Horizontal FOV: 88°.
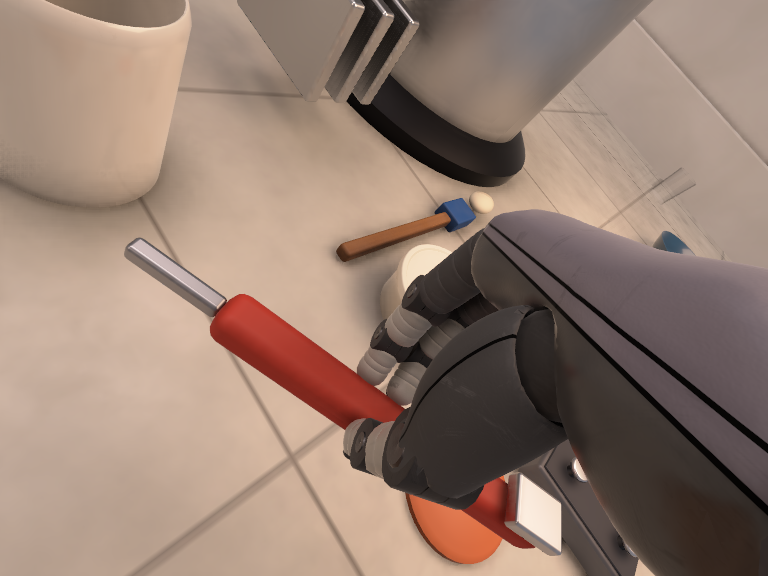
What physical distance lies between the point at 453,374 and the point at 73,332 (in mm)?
259

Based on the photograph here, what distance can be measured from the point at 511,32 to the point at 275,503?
55.4 cm

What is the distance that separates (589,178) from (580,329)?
3.660 ft

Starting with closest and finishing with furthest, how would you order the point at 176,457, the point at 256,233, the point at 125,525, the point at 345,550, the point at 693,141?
the point at 125,525, the point at 176,457, the point at 345,550, the point at 256,233, the point at 693,141

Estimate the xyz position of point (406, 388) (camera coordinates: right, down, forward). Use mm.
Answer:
(10, 44, 173)

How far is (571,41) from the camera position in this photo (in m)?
0.506

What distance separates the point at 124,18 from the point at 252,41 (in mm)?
255

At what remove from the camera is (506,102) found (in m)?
0.568

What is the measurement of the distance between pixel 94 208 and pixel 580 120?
1408 millimetres

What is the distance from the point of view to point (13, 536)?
189 millimetres

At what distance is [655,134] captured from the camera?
1708mm

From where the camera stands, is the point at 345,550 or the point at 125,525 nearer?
the point at 125,525

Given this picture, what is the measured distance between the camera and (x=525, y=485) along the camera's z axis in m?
0.183

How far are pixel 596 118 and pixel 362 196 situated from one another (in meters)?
1.379

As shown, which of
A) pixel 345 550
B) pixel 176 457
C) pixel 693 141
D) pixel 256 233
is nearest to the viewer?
pixel 176 457

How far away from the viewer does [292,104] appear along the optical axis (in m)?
0.481

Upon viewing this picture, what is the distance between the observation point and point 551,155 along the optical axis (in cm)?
94.3

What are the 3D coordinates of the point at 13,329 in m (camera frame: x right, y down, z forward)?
(-0.211, 0.024, 0.228)

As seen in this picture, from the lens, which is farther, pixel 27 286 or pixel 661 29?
pixel 661 29

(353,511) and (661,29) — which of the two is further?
(661,29)

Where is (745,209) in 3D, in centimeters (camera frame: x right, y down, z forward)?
(144.6, -31.4, 159.7)

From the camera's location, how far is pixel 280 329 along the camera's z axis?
158 millimetres

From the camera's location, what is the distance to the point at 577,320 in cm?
6.5
